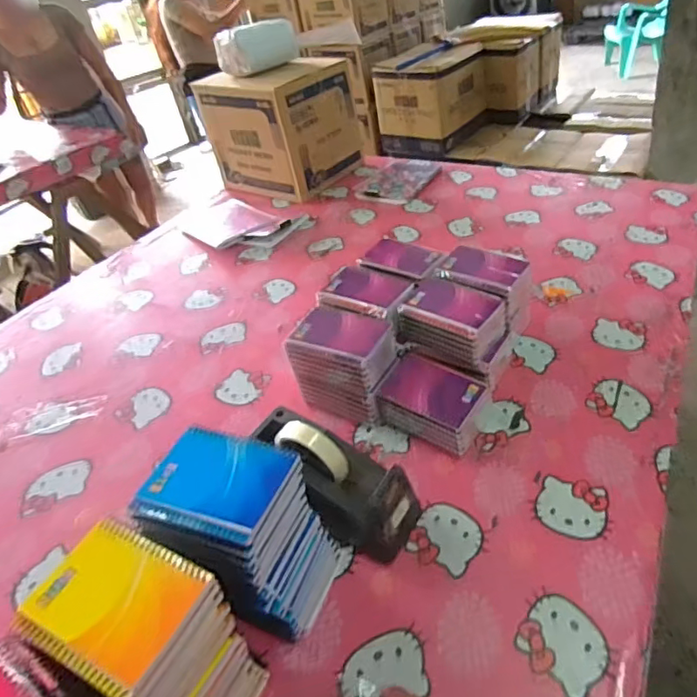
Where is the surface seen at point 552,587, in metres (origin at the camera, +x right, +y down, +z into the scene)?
(0.216, 0.244, 0.577)

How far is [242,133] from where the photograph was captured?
4.287 feet

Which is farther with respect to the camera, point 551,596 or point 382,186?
point 382,186

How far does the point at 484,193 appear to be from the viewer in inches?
48.20

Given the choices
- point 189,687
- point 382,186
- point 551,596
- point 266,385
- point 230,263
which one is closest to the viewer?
point 189,687

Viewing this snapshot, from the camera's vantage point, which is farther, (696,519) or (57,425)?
(696,519)

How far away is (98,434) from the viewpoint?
2.871 ft

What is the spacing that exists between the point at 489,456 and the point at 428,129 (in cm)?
186.6

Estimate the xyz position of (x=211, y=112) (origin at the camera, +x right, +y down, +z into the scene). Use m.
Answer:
(-0.351, -0.612, 1.340)

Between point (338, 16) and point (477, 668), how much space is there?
2.419 meters

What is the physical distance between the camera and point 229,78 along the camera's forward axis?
4.204 feet

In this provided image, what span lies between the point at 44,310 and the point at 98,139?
1.283m

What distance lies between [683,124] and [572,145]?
1.860 ft

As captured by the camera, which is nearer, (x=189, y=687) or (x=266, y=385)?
(x=189, y=687)

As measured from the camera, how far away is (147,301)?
44.56 inches

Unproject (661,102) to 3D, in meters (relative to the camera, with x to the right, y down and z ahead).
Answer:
(1.077, -0.846, 1.605)

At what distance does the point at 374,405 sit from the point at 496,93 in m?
2.113

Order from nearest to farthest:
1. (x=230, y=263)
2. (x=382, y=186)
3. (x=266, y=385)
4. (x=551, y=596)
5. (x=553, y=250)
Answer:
(x=551, y=596) < (x=266, y=385) < (x=553, y=250) < (x=230, y=263) < (x=382, y=186)

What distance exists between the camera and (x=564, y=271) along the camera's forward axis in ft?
3.120

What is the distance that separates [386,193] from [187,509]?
0.977 m

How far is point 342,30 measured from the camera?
2195 mm

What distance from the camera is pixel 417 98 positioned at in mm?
2114

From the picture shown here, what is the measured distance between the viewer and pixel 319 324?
782 mm
